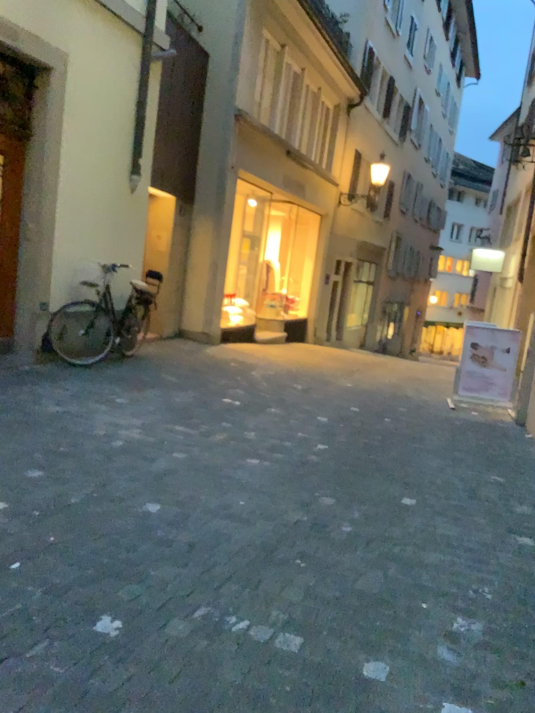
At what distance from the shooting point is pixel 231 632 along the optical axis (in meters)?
2.14

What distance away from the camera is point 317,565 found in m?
2.69

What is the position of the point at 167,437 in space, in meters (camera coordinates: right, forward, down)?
(-0.72, 4.36, 0.65)

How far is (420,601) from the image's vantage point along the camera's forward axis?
2471mm

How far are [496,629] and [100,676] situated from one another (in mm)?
1491

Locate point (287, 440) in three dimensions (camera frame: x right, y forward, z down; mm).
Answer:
(160, 4652, 710)

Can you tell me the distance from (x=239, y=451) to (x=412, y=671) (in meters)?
2.35

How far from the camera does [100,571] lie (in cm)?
247

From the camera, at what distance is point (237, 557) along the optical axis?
269cm

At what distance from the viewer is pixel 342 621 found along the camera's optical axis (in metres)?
2.28

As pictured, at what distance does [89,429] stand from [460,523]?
8.38 feet

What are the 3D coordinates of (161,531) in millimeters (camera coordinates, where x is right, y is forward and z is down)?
(-502, 2865, 878)

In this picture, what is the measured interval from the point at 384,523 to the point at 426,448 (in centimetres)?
176

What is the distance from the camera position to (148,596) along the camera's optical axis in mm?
2314

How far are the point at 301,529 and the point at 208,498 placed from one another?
58cm

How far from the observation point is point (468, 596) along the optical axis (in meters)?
2.56

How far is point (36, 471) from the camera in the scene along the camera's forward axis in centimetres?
341
